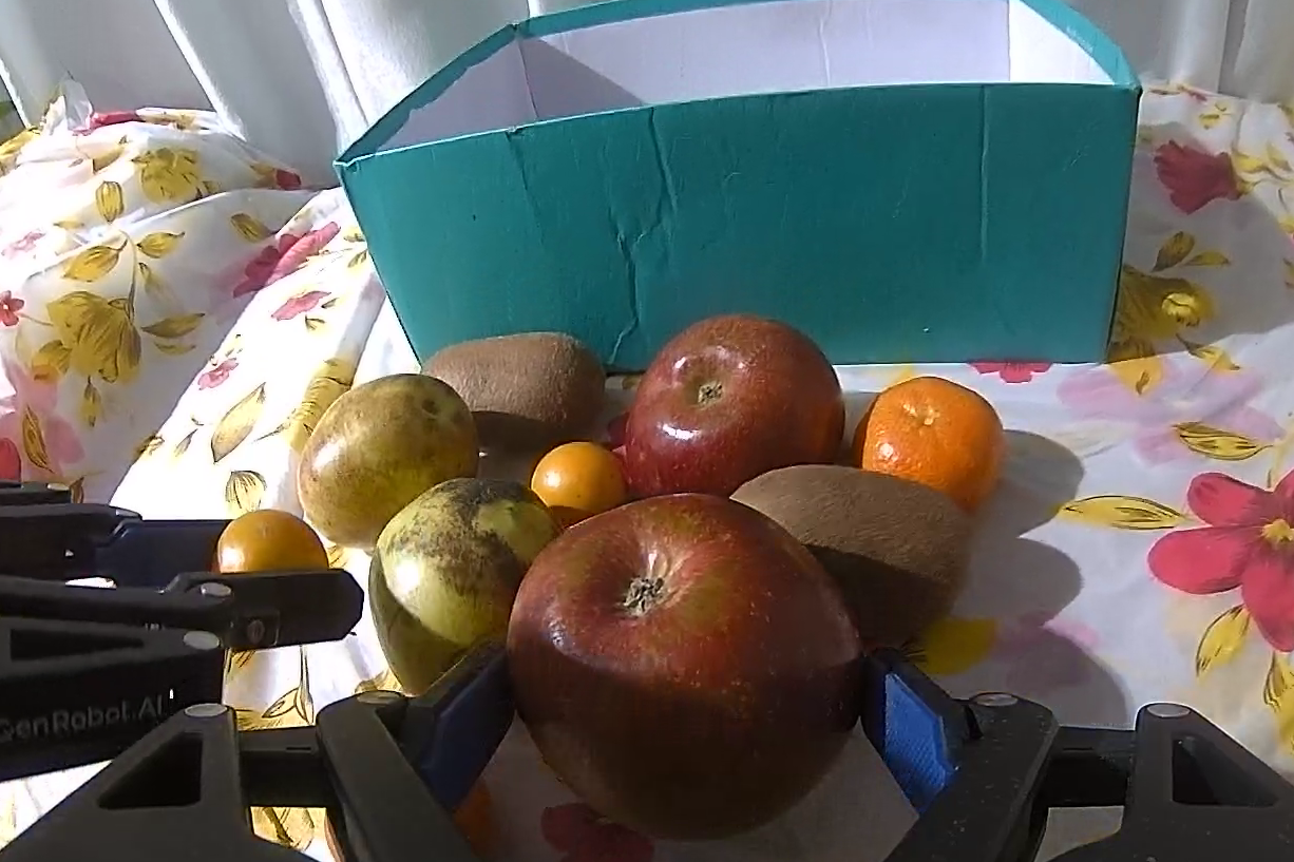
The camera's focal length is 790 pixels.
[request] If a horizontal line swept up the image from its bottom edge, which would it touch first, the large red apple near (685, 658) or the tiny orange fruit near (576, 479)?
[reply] the large red apple
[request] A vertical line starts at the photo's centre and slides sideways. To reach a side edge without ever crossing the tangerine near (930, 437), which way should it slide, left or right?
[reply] left
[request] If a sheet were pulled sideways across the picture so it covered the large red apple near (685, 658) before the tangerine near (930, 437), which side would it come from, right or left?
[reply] left
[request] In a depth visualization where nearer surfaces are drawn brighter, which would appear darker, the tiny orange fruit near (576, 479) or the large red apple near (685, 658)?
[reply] the tiny orange fruit
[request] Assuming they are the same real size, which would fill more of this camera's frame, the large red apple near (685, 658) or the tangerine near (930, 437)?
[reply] the large red apple
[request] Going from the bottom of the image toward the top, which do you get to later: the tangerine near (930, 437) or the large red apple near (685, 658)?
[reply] the tangerine
